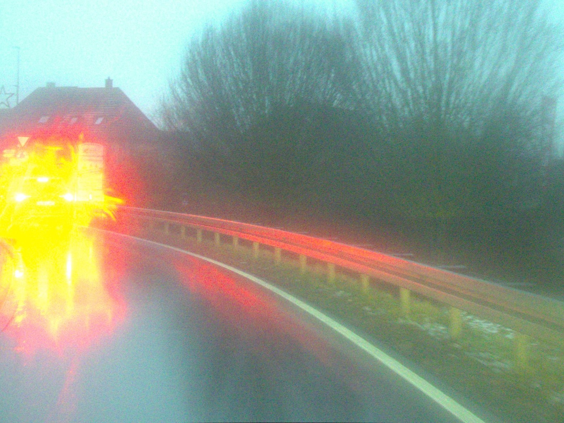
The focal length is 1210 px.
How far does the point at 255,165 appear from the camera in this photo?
3557 cm

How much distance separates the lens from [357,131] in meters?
23.6

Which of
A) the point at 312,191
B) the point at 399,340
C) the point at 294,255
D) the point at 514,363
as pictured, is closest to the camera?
the point at 514,363

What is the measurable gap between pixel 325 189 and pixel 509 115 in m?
12.5

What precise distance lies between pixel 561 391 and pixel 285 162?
26.2 meters

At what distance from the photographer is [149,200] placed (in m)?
43.0

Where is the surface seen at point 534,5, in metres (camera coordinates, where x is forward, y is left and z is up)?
(22.54, -4.72, 3.82)

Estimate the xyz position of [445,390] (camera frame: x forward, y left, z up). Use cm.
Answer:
(894, -120, -131)

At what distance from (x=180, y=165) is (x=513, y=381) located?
3363 cm

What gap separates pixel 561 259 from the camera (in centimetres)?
3676

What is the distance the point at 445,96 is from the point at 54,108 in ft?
133

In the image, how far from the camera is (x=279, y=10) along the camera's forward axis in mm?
35083

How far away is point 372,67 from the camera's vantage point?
2246 centimetres

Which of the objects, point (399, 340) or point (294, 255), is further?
point (294, 255)

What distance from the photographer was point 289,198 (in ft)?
116

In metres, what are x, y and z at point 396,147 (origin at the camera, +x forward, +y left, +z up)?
(23.46, -2.23, 1.23)

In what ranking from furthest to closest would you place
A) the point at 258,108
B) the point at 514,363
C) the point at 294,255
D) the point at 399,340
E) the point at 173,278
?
the point at 173,278 → the point at 258,108 → the point at 294,255 → the point at 399,340 → the point at 514,363

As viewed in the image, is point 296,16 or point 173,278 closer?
point 296,16

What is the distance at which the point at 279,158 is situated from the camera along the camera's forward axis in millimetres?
35345

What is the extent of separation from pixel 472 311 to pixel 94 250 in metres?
31.8

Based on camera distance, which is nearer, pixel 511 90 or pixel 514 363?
pixel 514 363

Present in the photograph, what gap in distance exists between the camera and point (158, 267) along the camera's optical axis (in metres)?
42.4

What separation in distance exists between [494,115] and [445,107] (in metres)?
1.00
